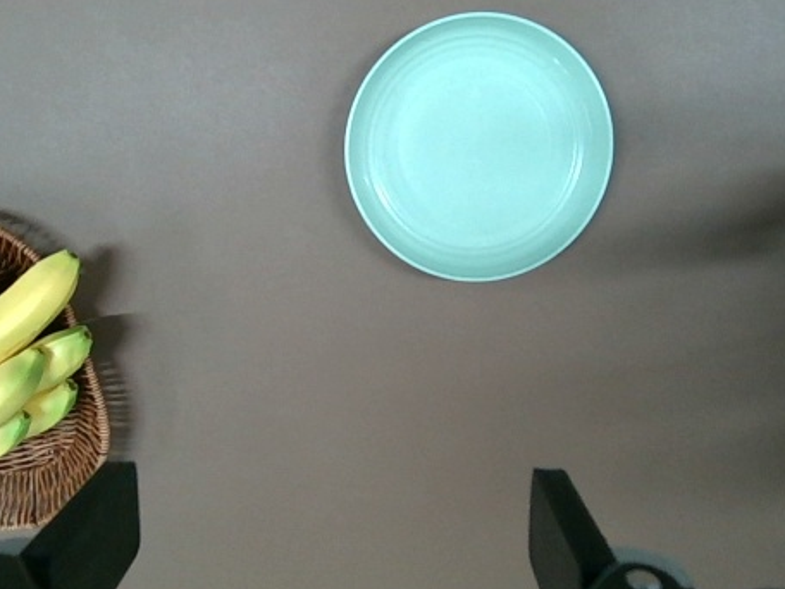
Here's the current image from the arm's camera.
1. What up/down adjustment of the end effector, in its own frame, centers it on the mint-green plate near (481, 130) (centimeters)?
up 12.6 centimeters
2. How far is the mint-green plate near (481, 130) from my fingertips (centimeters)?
39.0 centimeters
